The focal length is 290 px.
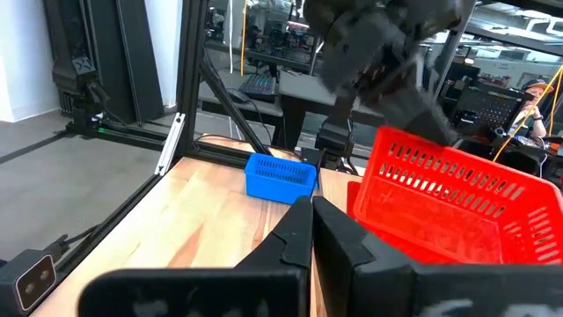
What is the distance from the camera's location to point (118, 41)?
2511mm

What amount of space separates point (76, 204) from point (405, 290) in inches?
85.29

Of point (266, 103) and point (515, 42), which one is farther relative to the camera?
point (515, 42)

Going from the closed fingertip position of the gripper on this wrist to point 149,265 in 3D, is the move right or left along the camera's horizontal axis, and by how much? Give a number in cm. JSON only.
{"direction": "left", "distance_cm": 20.0}

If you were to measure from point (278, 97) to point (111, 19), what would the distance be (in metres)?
2.13

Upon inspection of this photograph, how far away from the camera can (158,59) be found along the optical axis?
2992 millimetres

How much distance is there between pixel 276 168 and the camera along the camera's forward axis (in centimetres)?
69.1

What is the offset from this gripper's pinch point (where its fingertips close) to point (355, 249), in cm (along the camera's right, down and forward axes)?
(0.5, 0.2, -4.4)

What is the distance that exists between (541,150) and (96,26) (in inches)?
150.98

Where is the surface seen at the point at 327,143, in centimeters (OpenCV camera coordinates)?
(9.7, -3.4, 68.0)

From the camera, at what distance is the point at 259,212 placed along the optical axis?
0.56 metres

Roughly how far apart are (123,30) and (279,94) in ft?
7.08

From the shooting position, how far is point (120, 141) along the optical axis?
722mm

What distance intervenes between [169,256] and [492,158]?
2.82m

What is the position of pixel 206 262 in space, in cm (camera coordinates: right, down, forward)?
(-11.9, 15.4, 41.9)

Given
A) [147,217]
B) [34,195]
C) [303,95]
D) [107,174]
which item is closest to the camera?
[147,217]

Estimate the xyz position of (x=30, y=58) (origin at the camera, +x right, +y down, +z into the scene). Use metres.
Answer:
(-2.346, -0.911, 2.586)

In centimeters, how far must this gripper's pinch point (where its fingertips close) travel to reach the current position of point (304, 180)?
57.6

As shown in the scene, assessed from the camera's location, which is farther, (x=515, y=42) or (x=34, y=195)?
(x=515, y=42)

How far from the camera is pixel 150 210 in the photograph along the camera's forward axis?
0.50 meters

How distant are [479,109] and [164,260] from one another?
250.4cm

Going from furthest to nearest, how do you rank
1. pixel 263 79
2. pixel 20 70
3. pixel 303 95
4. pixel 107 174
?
pixel 20 70 → pixel 107 174 → pixel 263 79 → pixel 303 95

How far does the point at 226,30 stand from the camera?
3450 millimetres

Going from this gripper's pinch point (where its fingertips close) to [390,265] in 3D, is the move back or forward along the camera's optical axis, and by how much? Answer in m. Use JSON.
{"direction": "back", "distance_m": 0.051}

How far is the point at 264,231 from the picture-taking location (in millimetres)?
515

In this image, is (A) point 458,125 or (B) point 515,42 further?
(B) point 515,42

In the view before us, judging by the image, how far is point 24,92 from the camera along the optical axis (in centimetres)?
260.7
